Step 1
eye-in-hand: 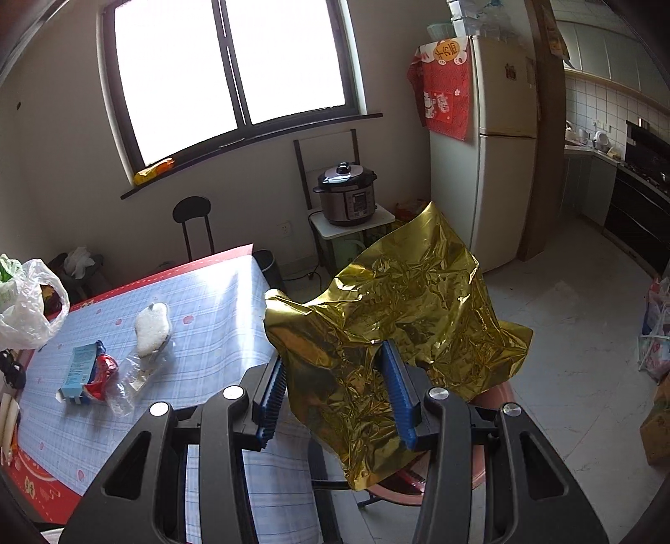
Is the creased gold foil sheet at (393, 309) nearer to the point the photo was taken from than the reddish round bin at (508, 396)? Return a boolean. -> True
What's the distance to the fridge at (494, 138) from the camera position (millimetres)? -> 901 mm
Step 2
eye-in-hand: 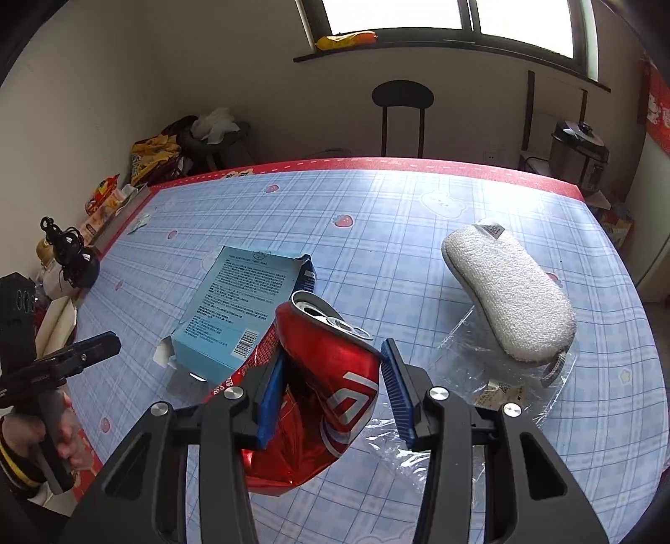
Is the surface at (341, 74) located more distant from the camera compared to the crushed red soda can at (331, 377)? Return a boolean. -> True
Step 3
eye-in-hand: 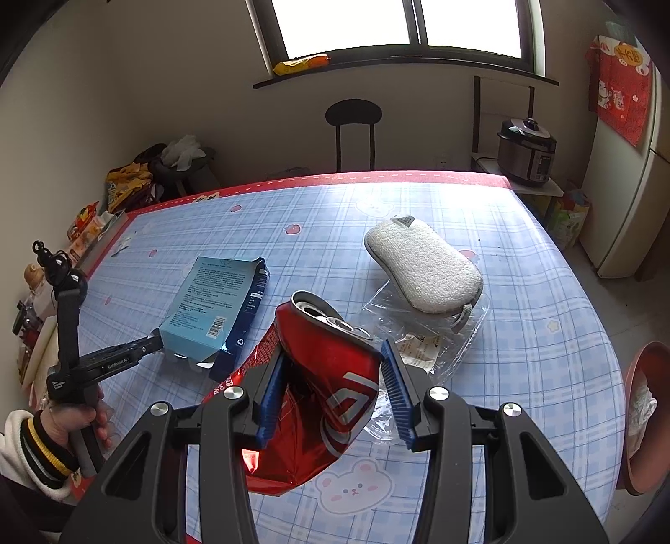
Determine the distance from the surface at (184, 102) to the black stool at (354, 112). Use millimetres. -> 910 mm
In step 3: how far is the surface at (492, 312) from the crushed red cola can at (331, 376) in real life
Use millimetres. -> 239 mm
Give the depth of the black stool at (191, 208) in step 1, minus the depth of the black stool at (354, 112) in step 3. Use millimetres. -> 211 mm
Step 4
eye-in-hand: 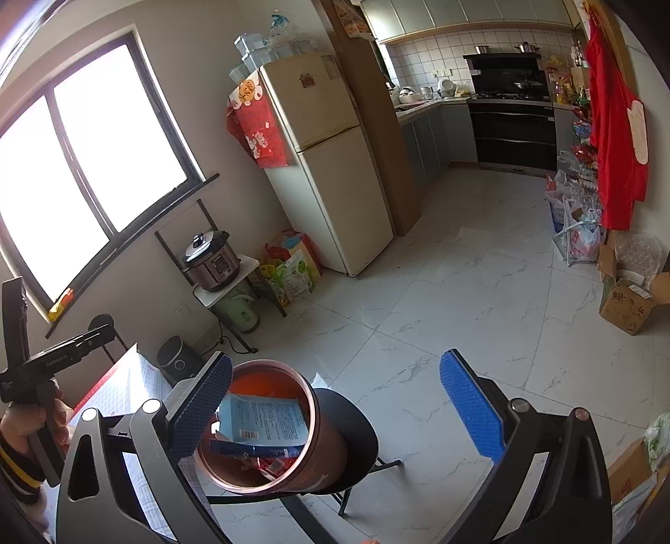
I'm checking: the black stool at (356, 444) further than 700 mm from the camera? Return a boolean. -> False
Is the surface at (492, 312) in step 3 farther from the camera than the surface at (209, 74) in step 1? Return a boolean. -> False
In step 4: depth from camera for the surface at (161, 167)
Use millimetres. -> 1304 mm
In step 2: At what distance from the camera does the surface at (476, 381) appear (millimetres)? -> 176 mm
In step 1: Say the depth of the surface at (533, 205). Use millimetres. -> 1212 mm
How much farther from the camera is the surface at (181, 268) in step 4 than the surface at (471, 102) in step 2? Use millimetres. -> 601 mm
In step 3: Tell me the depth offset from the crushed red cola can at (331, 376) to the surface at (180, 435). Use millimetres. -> -33 mm
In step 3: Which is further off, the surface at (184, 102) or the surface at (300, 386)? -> The surface at (184, 102)
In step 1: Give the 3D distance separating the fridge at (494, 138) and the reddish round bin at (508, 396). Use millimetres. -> 1150 mm
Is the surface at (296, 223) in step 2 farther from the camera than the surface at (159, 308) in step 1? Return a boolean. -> False
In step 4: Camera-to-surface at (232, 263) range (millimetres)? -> 1293 mm
